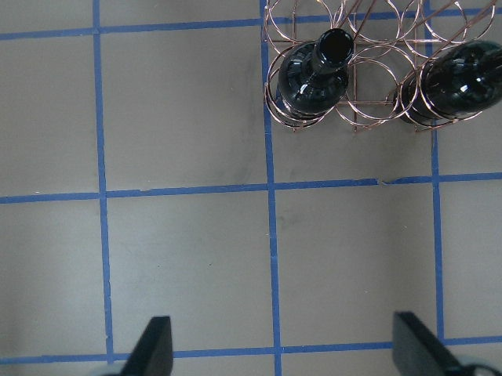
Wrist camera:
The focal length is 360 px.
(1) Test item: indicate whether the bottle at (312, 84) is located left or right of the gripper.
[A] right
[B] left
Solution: A
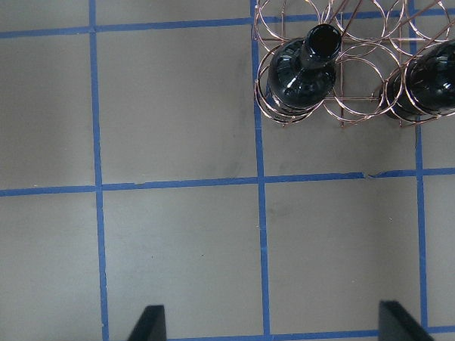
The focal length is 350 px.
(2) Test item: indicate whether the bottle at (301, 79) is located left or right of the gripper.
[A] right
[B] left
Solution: A
